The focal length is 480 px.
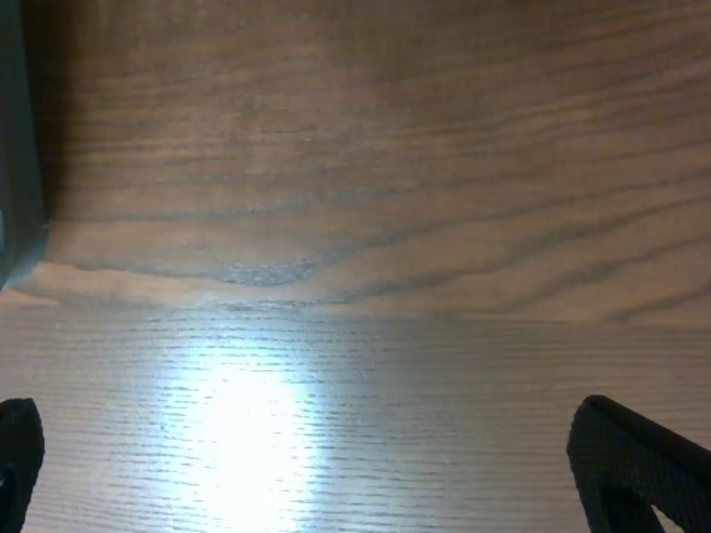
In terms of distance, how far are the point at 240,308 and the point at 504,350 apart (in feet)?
0.439

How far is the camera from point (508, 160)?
0.746 ft

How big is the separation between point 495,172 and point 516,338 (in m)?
0.081

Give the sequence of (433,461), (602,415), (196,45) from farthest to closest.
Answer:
(433,461) → (196,45) → (602,415)

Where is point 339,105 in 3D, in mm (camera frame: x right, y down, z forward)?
(-8, -76, 227)

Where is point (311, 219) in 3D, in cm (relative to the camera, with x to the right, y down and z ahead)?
(-2.2, -2.3, 23.7)

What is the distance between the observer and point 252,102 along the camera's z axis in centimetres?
22.9

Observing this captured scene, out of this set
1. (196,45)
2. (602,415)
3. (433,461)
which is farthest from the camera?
(433,461)

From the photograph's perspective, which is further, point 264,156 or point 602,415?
point 264,156

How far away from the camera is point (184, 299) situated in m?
0.248

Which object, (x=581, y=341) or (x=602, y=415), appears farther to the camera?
(x=581, y=341)

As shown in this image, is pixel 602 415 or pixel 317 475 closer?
pixel 602 415

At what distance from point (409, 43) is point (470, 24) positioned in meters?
0.027

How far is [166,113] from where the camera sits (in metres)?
0.231

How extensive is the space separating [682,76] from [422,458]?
0.700ft

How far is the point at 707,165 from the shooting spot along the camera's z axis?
224 millimetres

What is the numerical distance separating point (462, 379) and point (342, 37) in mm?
175

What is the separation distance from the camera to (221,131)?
0.760 ft

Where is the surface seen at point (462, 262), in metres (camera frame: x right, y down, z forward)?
(0.051, -0.002, 0.237)

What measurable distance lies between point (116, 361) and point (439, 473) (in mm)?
185

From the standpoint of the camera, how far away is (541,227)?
232 millimetres

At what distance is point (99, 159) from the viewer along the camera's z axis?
237mm

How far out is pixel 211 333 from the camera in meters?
0.250
